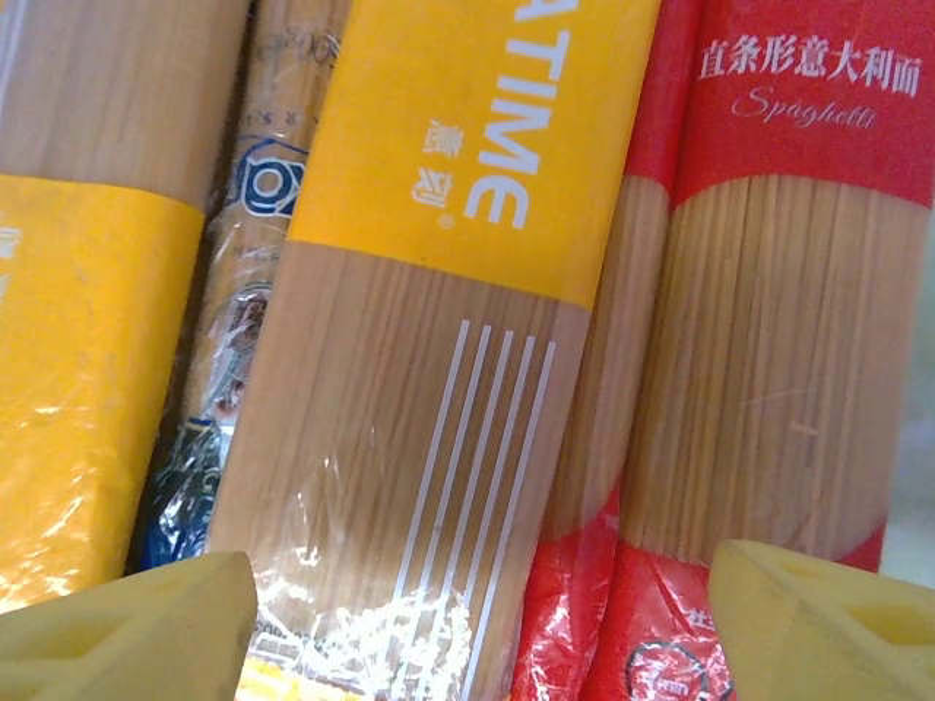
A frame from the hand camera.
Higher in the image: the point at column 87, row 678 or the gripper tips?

The gripper tips.

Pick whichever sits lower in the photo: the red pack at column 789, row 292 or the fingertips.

The fingertips.

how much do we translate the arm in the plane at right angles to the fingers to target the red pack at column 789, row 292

Right by 8.6cm, then up by 2.1cm.

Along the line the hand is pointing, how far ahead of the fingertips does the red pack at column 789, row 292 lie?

Roughly 7.9cm.

